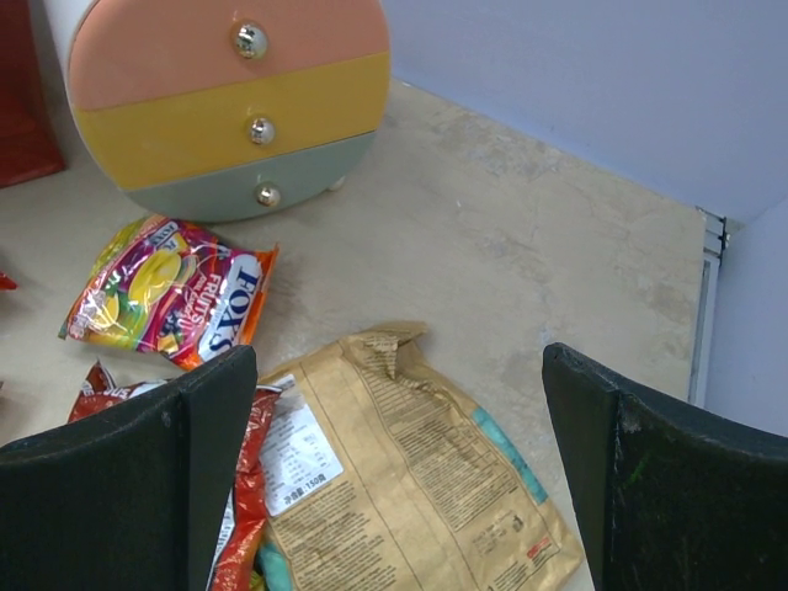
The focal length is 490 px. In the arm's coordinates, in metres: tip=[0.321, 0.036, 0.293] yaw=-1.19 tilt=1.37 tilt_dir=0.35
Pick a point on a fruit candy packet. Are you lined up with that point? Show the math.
Fruit candy packet: pixel (170, 292)
Spot straight below the gripper: (354, 465)
Gap right in the picture ≈ -0.156 m
Gap up in the picture ≈ 0.135 m
Picture right, in the arm's axes = (cos(yaw), sin(yaw)) = (cos(-1.19), sin(-1.19)) = (0.372, -0.928)
Picture up, in the arm's axes = (-sin(yaw), cos(yaw)) = (0.928, 0.372)
Move = gap right × picture right + gap up × picture up = -0.156 × (0.372, -0.928) + 0.135 × (0.928, 0.372) = (0.067, 0.195) m
Goal = tip + move = (0.321, 0.036) + (0.067, 0.195) = (0.388, 0.231) m
Distance to move = √(0.067² + 0.195²) = 0.206 m
Lined up (within 0.02 m)? 0.206 ≥ 0.02, so no
